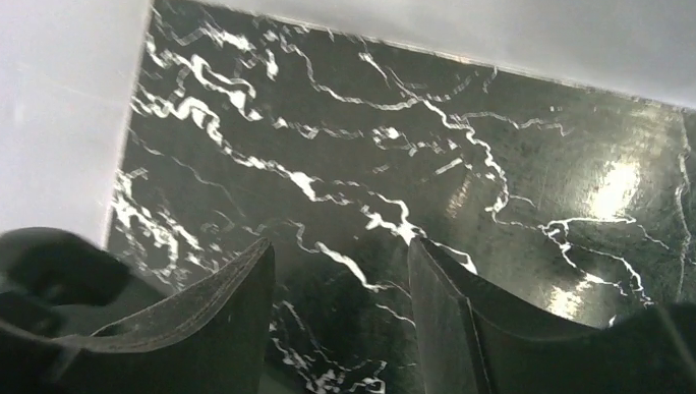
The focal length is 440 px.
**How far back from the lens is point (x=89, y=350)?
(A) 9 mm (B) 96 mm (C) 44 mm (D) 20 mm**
(C)

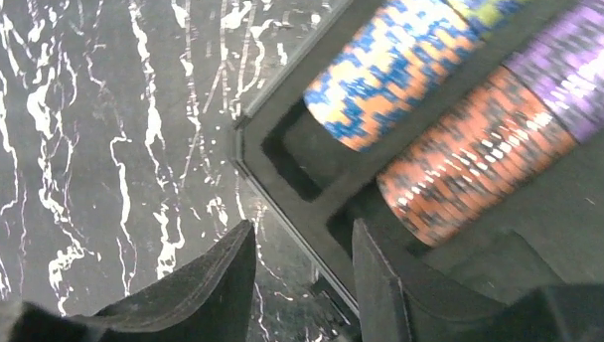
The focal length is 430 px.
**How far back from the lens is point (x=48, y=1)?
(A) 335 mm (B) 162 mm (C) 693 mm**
(A)

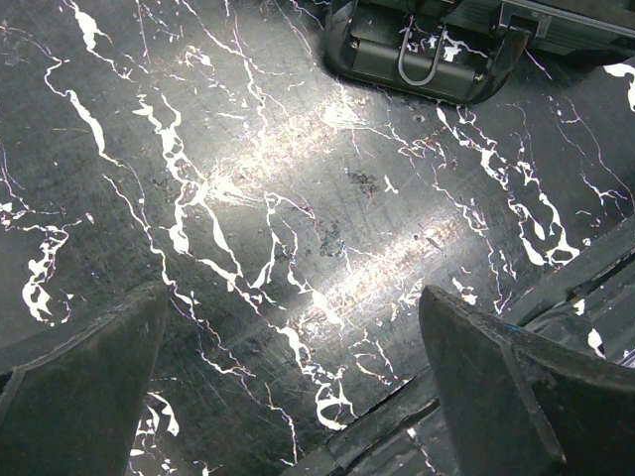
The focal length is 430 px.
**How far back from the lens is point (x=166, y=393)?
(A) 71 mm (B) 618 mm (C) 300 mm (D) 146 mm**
(C)

